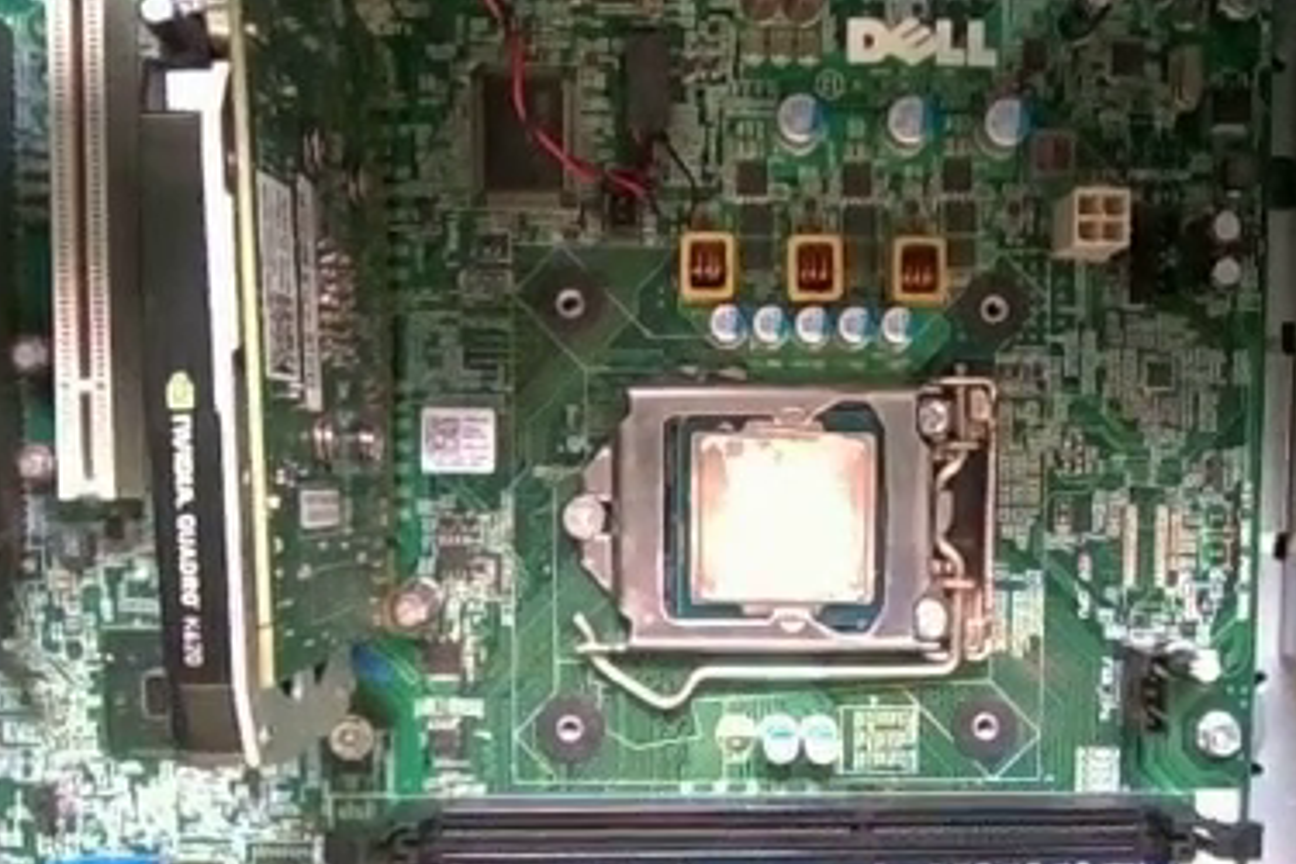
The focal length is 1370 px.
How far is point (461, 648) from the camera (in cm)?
24.4
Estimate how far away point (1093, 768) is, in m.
0.251
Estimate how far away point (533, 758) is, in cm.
24.6
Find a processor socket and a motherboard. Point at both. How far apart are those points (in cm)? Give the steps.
Processor socket: pixel (744, 516), depth ≈ 23.9 cm
Motherboard: pixel (554, 330), depth ≈ 24.1 cm
Offset in the image plane ≈ 4.7 cm
Depth offset = 24.1 − 23.9 = 0.2 cm
Straight-line distance = √(offset in the image plane² + depth offset²) = √(4.7² + 0.2²) = 4.7 cm
